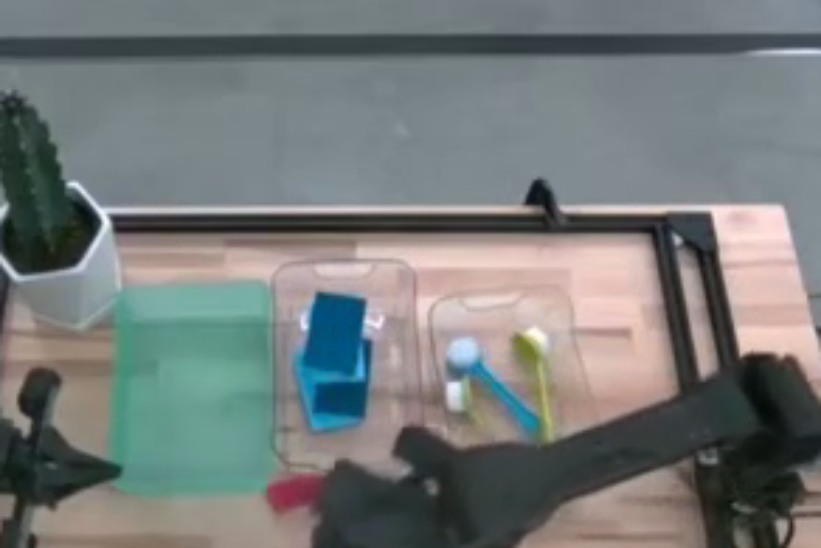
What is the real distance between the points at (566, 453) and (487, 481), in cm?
6.1
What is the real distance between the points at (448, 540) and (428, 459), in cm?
13.2
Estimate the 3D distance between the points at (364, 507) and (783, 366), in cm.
34.8
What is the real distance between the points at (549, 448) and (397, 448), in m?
0.20
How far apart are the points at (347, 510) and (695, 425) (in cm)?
28.4
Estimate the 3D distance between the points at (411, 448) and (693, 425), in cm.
25.5
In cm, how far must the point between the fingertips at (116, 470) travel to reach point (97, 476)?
2.0
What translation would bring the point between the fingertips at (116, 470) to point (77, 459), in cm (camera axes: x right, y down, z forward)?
-3.6, -1.2, -0.6
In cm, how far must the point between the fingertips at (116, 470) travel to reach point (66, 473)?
4.7
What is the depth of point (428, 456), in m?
0.81
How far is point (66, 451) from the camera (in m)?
0.86
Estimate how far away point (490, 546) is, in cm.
63.2
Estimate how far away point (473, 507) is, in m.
0.63
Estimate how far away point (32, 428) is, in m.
0.87
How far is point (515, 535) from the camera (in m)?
0.64
